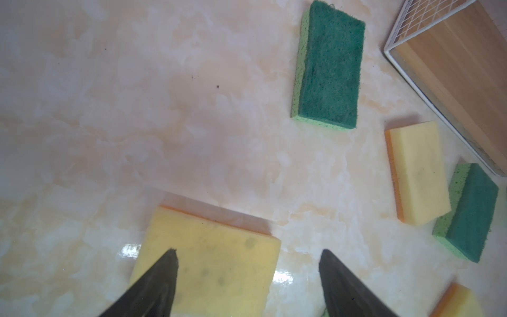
Q1. If you're looking at the yellow sponge located at (228, 258) in the image and want to look at the green sponge located at (330, 55) next, which way do you shift your gaze, left or right?
A1. Right

Q2. To bring the green sponge located at (330, 55) to the middle of the view, should the image content be dragged left or right?
A2. Left

Q3. If the gripper ignored the item closer to the image's top edge, which of the green sponge located at (330, 55) or the yellow sponge located at (228, 258) would it pick?
A3. The yellow sponge

